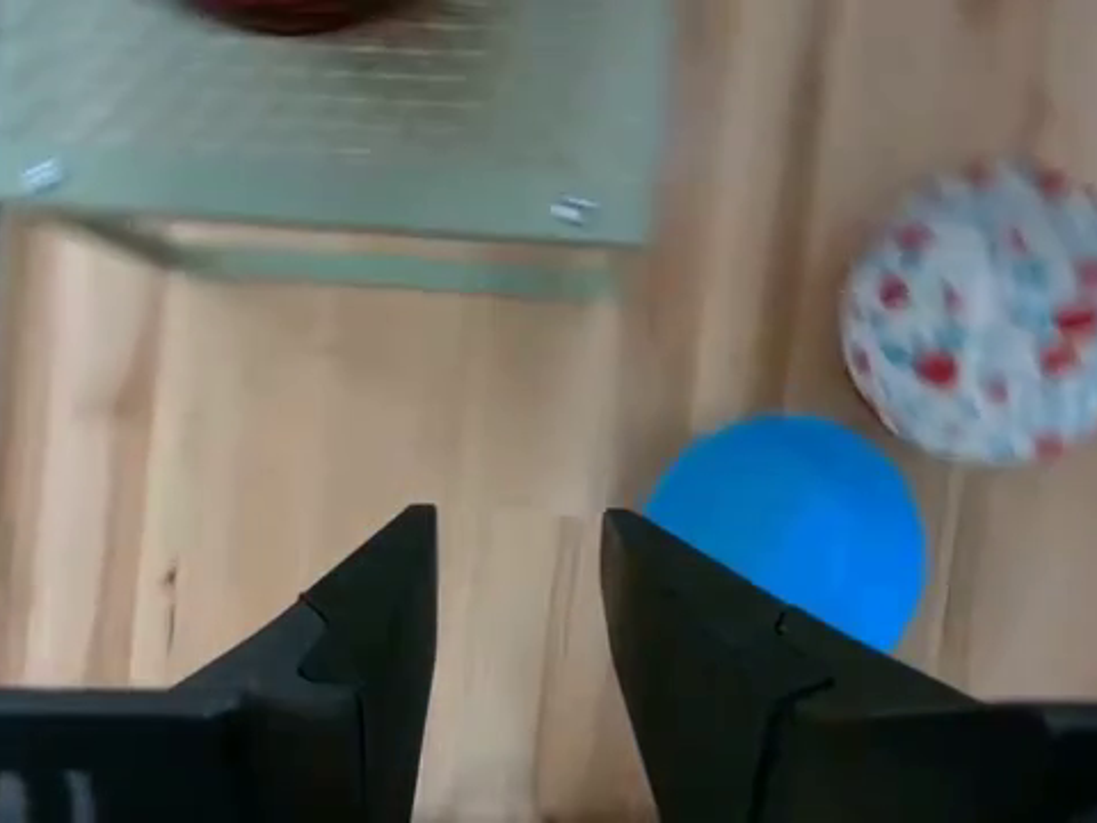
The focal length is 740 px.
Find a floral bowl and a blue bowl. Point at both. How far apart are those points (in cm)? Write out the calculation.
Floral bowl: pixel (993, 309), depth ~ 32.0 cm
Blue bowl: pixel (791, 526), depth ~ 33.8 cm
Offset across the image ~ 12.7 cm
Depth offset = 33.8 - 32.0 = 1.8 cm
Straight-line distance = sqrt(offset across the image**2 + depth offset**2) = sqrt(12.7**2 + 1.8**2) = 12.8 cm
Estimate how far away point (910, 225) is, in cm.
31.7
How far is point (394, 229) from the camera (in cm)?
24.4
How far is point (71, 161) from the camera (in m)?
0.251
